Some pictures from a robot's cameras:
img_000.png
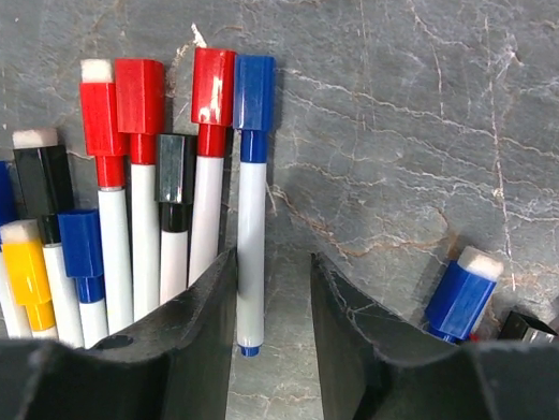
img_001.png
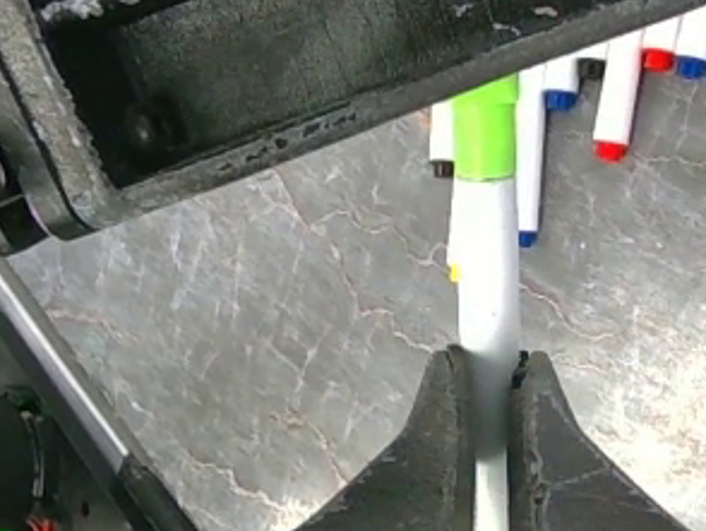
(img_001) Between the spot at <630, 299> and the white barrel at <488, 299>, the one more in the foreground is the white barrel at <488, 299>.
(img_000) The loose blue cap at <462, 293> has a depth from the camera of 13.7 cm.
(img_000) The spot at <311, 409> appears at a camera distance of 16.3 cm.
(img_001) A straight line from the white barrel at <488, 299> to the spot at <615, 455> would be 13.7 cm long.
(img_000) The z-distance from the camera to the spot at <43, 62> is 14.7 cm.
